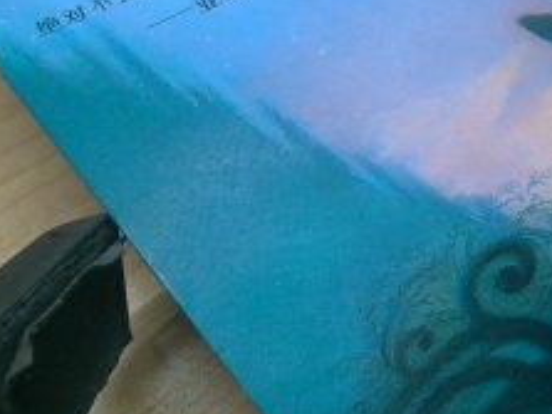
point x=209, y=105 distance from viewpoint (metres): 0.096
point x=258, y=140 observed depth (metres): 0.095
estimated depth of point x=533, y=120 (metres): 0.103
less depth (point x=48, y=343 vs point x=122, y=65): point x=48, y=343
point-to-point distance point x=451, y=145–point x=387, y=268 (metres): 0.029
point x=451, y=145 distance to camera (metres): 0.099
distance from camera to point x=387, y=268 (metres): 0.088
